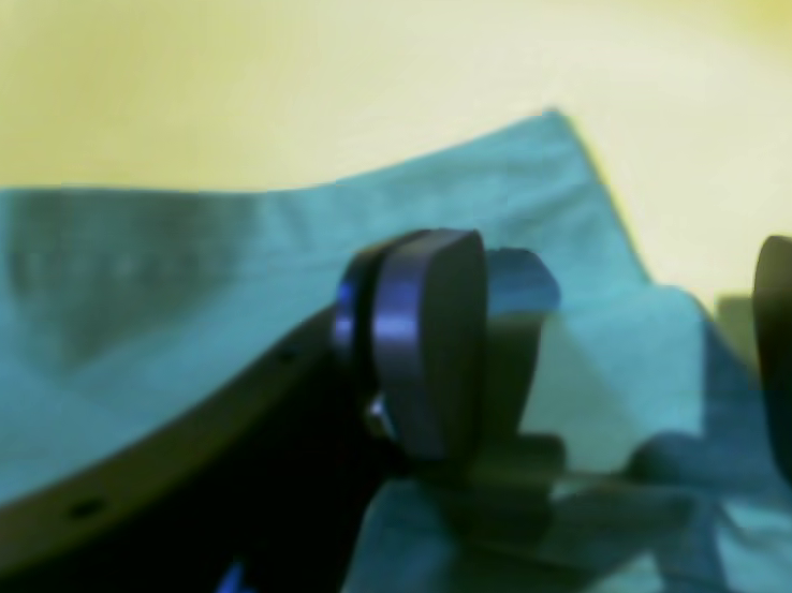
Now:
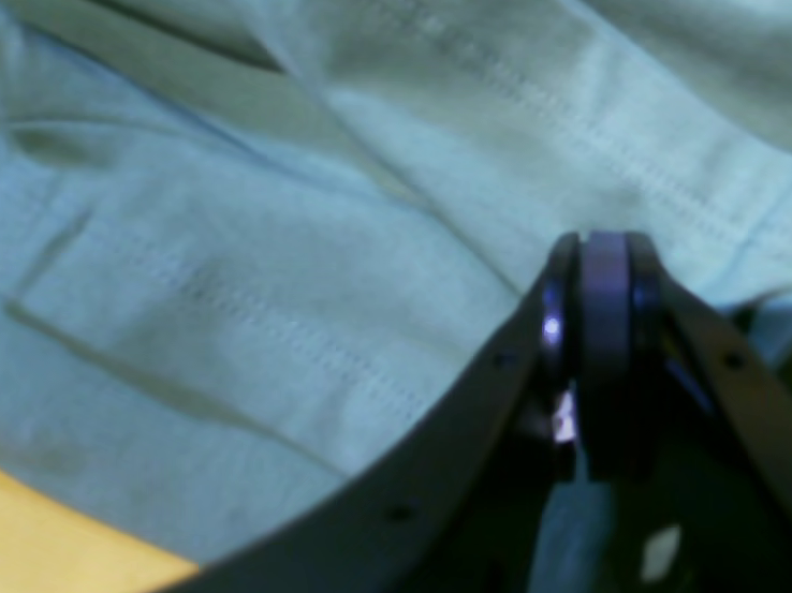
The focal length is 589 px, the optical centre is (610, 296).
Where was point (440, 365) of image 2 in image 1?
out of view
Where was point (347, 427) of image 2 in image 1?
out of view
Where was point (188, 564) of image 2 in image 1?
out of view
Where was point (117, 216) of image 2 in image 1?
out of view
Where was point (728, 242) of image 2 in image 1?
out of view
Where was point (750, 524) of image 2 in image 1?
on the gripper
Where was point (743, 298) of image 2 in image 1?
out of view
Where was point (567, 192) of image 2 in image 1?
out of view
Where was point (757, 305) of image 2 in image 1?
out of view
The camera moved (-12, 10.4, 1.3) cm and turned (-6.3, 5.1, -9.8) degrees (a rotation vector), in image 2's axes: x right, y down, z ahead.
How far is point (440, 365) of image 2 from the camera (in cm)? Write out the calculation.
Match in image 1: out of view, so can't triangulate
Depth by eye ≈ 12.2 cm
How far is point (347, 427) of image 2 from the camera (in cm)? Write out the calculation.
Match in image 1: out of view, so can't triangulate
Depth by eye ≈ 12.0 cm
